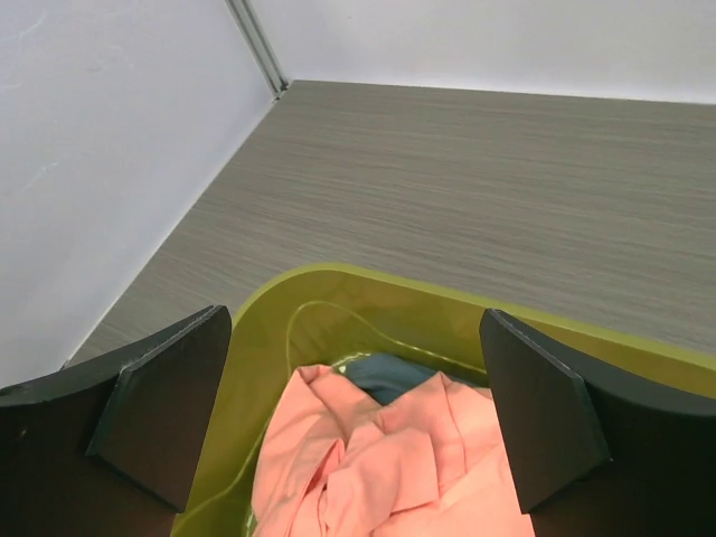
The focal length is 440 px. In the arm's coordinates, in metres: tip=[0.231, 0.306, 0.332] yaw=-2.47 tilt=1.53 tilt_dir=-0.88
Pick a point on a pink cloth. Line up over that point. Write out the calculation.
Pink cloth: at (356, 467)
Spot straight below the gripper: (450, 467)
Offset right in the image ~ -0.064 m
Offset up in the image ~ 0.000 m
Image right, in the arm's axes = (cos(yaw), sin(yaw)) = (cos(-2.47), sin(-2.47)) = (-0.783, -0.622)
Image up, in the arm's axes = (-sin(yaw), cos(yaw)) = (0.622, -0.783)
Move = offset right * image right + offset up * image up = -0.064 * (-0.783, -0.622) + 0.000 * (0.622, -0.783) = (0.050, 0.040) m
Goal = tip + move = (0.231, 0.306) + (0.050, 0.040) = (0.281, 0.346) m
Length of the move = sqrt(0.050**2 + 0.040**2) = 0.064 m
Lined up to begin with (within 0.02 m)? 0.064 >= 0.02, so no
